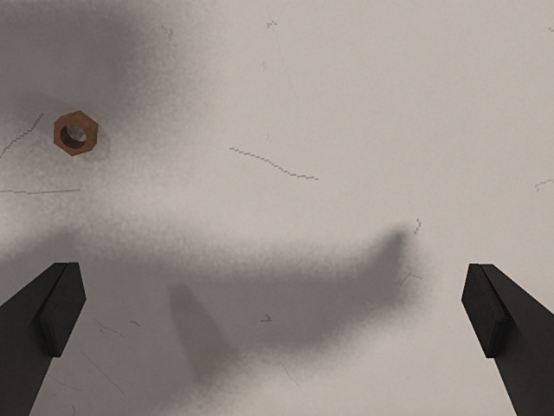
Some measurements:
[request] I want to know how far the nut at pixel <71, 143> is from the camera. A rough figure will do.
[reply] about 146 mm
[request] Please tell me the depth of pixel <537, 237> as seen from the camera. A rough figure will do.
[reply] about 164 mm
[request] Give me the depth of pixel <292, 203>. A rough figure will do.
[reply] about 158 mm
